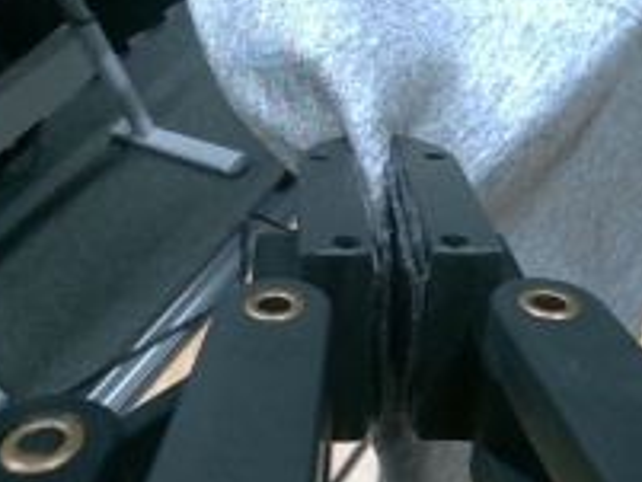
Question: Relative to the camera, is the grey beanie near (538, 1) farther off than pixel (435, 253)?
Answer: yes

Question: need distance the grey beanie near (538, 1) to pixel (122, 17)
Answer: about 241 cm

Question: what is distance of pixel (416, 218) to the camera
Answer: about 9 cm

